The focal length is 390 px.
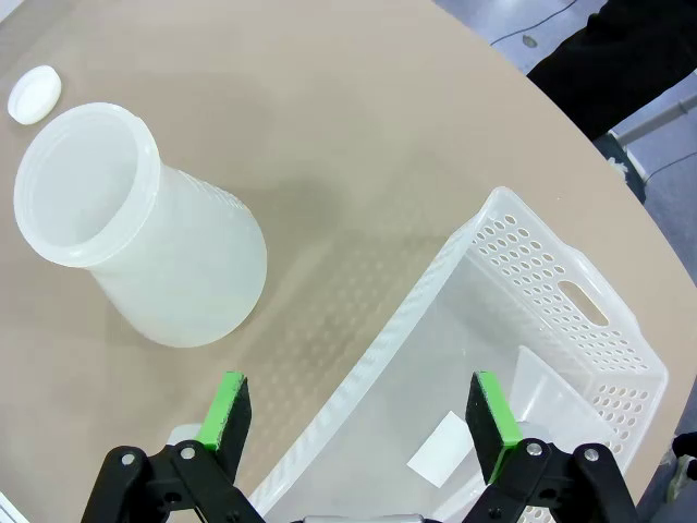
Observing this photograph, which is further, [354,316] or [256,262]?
[354,316]

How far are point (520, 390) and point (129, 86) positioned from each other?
39.5cm

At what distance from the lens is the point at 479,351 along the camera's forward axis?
28.1 centimetres

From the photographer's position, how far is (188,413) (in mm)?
237

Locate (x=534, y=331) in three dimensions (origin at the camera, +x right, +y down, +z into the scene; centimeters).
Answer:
(14.8, 5.1, 29.3)

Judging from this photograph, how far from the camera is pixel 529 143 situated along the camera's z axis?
1.035 ft

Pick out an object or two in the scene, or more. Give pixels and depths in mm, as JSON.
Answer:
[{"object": "flask", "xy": [162, 241], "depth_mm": 116}]

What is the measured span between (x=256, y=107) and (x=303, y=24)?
0.307 ft

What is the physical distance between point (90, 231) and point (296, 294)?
0.572ft

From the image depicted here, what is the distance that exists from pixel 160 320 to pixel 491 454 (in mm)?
161

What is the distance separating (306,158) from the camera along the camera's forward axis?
275 millimetres

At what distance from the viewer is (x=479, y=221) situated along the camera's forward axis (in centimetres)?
21.4

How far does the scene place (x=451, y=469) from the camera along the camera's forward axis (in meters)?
0.264

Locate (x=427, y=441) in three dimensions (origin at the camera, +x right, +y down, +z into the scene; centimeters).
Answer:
(5.5, 12.6, 26.4)

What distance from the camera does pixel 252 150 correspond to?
0.268 metres

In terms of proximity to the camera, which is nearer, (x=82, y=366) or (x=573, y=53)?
(x=82, y=366)

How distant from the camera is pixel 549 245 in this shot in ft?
0.736

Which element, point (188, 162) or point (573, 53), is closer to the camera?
point (188, 162)
